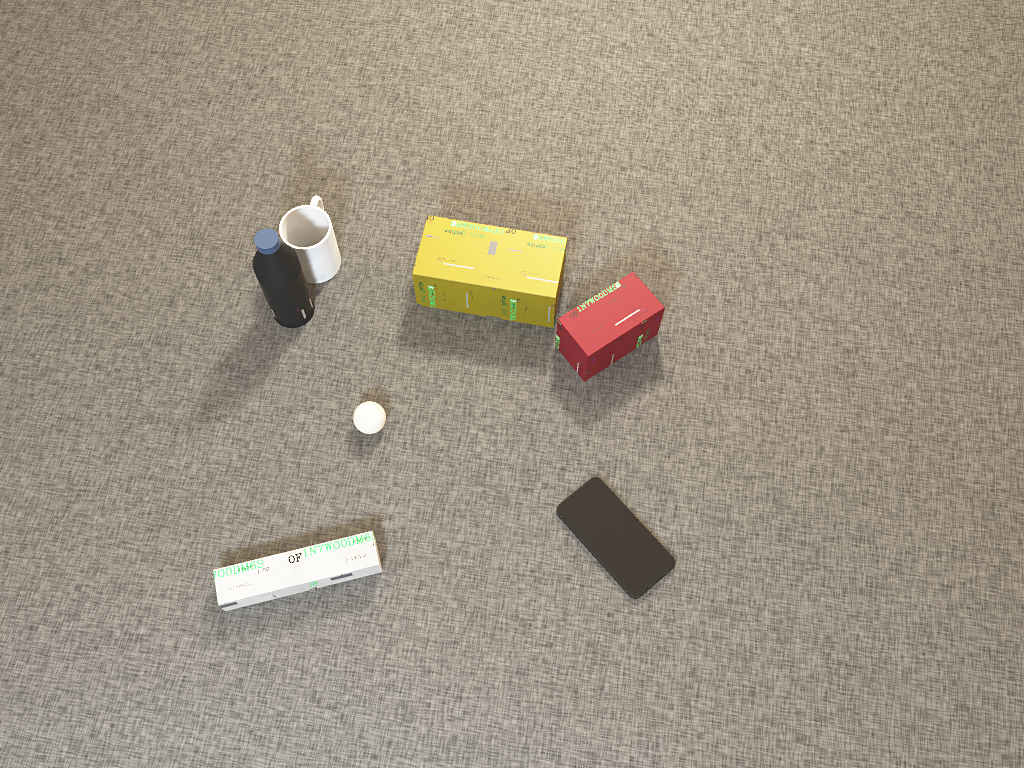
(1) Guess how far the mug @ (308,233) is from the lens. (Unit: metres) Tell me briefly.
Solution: About 1.51 m from the camera.
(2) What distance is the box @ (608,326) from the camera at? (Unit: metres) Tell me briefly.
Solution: The camera is 1.39 m from the box @ (608,326).
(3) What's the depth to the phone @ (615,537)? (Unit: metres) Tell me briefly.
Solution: That's 1.34 m.
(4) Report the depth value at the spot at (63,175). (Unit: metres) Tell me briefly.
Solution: That's 1.58 m.
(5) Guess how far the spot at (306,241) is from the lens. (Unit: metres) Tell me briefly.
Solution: 1.52 m, roughly.
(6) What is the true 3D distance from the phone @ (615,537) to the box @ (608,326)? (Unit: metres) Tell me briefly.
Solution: Best guess: 0.27 m.
